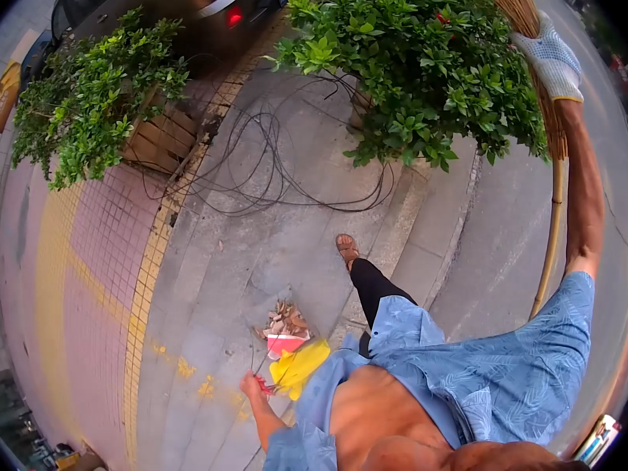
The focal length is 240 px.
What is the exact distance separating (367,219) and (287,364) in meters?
0.924

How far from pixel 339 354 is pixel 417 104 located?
0.656m

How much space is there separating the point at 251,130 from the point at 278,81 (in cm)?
46.4

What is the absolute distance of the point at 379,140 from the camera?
31.86 inches

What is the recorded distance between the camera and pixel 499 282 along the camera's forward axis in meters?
1.401

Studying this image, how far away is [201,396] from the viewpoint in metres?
1.482

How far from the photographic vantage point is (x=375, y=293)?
780mm

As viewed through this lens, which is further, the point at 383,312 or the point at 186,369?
the point at 186,369

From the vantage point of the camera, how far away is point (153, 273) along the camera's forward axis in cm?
154.3

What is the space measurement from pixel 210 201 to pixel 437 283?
163.2 centimetres

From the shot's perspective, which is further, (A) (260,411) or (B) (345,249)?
(B) (345,249)

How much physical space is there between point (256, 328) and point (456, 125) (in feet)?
4.340

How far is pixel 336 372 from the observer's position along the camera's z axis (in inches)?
15.29

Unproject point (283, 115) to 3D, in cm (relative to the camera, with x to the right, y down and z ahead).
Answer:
(-20.2, -81.6, 148.7)

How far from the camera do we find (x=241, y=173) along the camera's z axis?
148.8cm

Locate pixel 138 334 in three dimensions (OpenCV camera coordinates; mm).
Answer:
(-1525, 873, 1562)

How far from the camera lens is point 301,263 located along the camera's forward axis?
1460 mm

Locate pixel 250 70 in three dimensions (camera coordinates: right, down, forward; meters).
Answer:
(-0.500, -1.339, 1.579)

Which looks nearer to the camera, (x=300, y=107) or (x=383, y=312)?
(x=383, y=312)

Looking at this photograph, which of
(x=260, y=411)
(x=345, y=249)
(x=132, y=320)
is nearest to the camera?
(x=260, y=411)

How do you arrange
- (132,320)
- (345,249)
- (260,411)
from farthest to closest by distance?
(132,320) → (345,249) → (260,411)

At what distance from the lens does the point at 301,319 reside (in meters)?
1.176

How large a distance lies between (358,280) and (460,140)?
139.5cm
